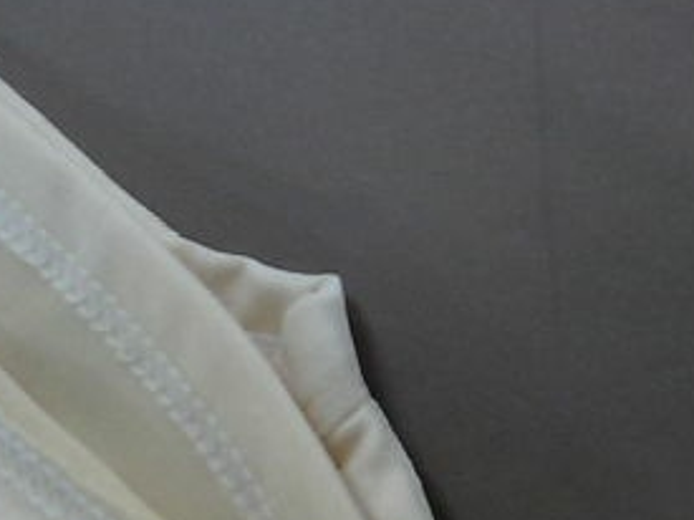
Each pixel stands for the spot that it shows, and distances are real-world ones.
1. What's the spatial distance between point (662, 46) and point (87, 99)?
approx. 10 cm
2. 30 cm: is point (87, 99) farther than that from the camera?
no
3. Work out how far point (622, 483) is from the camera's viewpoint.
approx. 17 cm
